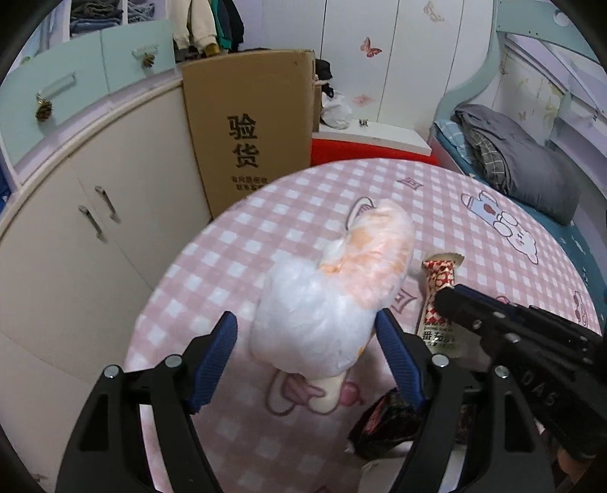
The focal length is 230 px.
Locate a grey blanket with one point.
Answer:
[520, 163]

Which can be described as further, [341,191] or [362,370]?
[341,191]

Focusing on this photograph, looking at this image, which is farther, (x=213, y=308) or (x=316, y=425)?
(x=213, y=308)

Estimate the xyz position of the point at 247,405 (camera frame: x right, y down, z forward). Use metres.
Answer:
(-0.032, 0.084, 0.106)

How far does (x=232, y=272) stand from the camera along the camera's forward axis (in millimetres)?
162

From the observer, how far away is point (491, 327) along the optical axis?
84 millimetres

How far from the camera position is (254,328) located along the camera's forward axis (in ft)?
0.342

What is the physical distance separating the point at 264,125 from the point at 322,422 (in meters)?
0.824

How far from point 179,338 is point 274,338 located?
76mm

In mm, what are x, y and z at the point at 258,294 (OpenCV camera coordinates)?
(-31, 28, 152)

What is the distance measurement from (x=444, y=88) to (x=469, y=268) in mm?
1512

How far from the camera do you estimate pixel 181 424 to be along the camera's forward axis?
4.4 cm

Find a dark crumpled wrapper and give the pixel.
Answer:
[383, 425]

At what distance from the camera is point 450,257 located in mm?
143

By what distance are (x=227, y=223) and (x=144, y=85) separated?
792 millimetres

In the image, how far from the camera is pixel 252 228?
0.624 feet

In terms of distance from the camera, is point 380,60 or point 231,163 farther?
point 380,60

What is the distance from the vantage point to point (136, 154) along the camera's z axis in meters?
0.494

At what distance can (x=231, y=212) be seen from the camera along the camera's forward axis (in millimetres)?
202
